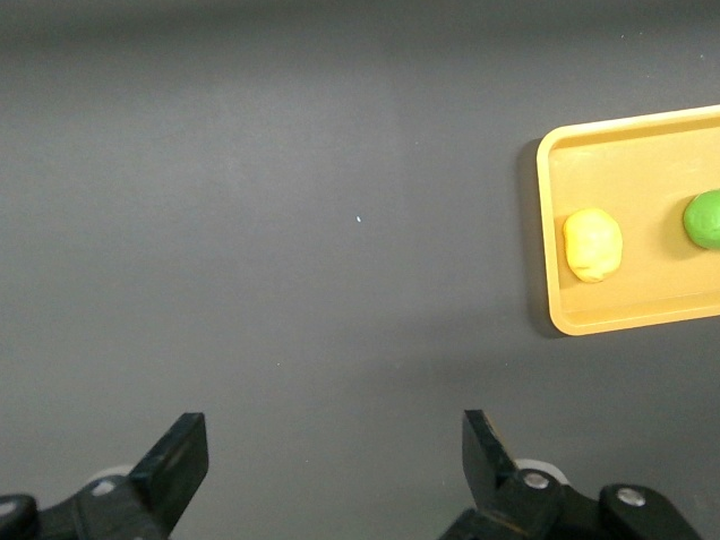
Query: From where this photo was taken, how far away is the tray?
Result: Maybe 55.9 centimeters.
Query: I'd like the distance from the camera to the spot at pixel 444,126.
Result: Roughly 55.5 centimeters.
